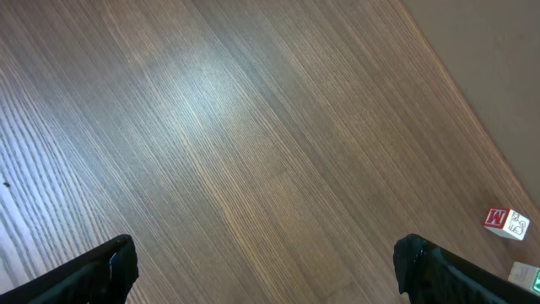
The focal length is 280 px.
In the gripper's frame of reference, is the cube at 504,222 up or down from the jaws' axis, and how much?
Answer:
Move the gripper 16.1 centimetres down.
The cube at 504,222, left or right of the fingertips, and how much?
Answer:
Looks like 30.0 centimetres right.
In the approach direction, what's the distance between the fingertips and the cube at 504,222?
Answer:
20.3 centimetres more.
